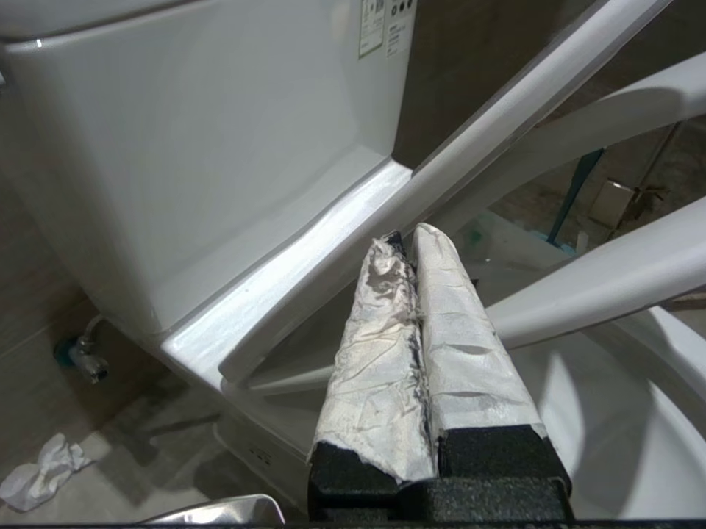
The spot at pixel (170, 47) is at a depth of 31.5 cm.
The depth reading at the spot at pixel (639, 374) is 55.0 cm.
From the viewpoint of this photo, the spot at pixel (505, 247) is 58.2 cm away.
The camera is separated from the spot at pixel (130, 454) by 86.1 cm.
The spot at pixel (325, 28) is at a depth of 42.8 cm.
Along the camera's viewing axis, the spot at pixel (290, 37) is 39.7 cm out.
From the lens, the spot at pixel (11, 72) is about 28.4 cm away.
